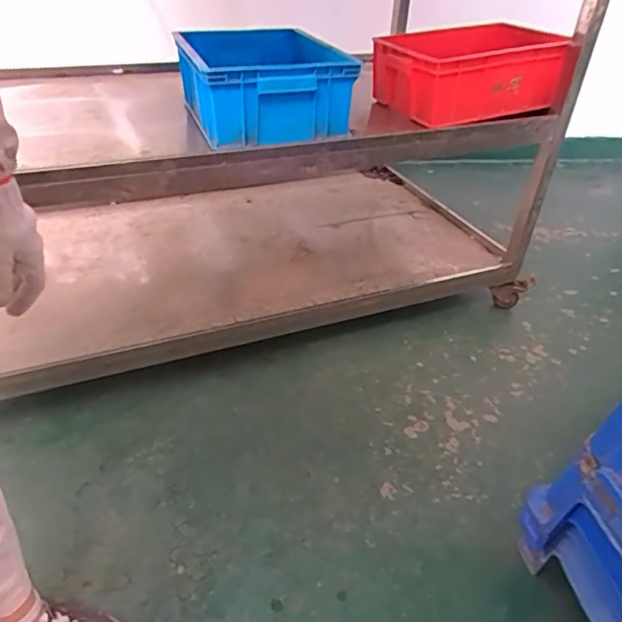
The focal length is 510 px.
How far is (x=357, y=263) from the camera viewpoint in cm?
150.2

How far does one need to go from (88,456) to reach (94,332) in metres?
0.325

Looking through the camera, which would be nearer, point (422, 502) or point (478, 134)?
point (422, 502)

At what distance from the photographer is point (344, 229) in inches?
65.16

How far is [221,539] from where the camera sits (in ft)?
3.076

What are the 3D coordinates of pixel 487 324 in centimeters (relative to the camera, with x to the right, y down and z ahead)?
(51.5, 4.0, 149.5)

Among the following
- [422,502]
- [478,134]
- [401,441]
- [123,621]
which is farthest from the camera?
[478,134]

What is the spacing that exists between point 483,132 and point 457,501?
2.815 feet

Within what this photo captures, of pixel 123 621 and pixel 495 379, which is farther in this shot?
pixel 495 379

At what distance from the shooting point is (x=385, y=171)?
2009mm

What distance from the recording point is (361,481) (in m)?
1.045

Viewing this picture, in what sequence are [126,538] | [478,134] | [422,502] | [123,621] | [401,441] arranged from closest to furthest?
[123,621] → [126,538] → [422,502] → [401,441] → [478,134]

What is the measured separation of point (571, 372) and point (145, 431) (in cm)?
109.0

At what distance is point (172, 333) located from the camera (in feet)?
3.920

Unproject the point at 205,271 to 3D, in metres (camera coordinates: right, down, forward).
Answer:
(-0.293, -0.109, 1.428)

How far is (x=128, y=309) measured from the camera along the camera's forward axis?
1.315 m

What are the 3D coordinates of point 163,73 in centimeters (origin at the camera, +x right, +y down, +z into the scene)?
(-43.8, -70.5, 152.3)

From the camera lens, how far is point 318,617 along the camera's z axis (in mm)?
836

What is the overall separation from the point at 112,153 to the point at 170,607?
798mm

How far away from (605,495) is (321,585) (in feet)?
1.551

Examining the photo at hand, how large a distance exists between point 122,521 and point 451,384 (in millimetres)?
807

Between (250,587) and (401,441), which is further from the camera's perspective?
(401,441)

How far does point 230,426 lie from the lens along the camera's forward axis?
3.795 feet
